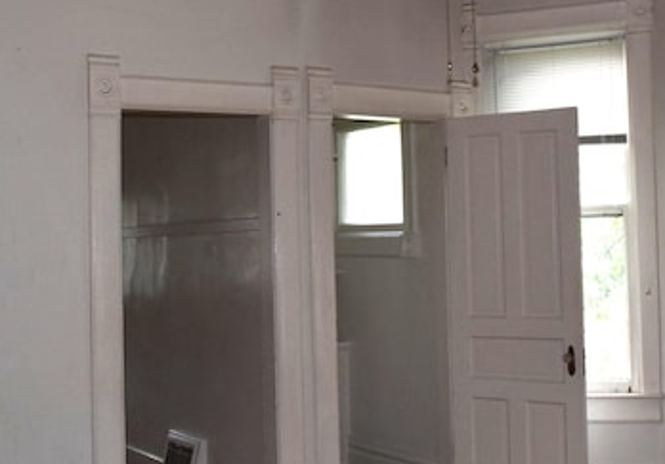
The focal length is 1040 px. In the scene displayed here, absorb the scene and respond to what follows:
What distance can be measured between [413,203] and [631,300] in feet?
4.55

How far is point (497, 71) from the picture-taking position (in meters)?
5.94

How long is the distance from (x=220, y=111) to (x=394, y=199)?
168 centimetres

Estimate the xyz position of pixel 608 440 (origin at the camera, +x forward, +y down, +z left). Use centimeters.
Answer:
(564, 114, -151)

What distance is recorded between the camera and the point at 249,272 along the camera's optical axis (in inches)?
221

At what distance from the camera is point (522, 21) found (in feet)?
18.9

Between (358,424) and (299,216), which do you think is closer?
(299,216)

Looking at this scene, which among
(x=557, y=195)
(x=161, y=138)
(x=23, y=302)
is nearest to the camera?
(x=23, y=302)

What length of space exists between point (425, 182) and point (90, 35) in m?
2.13

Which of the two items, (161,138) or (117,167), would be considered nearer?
(117,167)

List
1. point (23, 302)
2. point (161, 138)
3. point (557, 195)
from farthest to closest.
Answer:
point (161, 138) → point (557, 195) → point (23, 302)

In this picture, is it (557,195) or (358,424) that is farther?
(358,424)

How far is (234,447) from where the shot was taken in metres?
5.82

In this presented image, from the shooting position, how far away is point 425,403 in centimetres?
615

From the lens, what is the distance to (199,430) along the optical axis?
6.21m

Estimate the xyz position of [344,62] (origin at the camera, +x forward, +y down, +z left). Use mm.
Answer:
(5449, -896, -66)

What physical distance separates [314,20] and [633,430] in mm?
2781

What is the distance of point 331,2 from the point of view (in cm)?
541

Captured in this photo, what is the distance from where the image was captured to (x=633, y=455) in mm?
5580

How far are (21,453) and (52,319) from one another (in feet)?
1.87

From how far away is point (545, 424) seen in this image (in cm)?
539

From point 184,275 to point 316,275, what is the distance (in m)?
1.36

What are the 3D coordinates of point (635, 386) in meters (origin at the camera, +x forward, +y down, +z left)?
(5.58, 0.84, -1.64)
